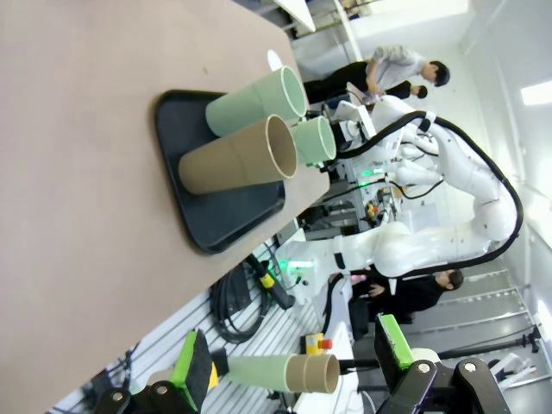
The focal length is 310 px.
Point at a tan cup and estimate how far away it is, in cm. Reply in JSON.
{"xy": [257, 154], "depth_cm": 37.4}
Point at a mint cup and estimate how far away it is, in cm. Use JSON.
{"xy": [279, 95], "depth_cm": 44.8}
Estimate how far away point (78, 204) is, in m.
0.29
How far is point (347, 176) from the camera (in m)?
2.50
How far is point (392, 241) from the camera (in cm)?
83.3
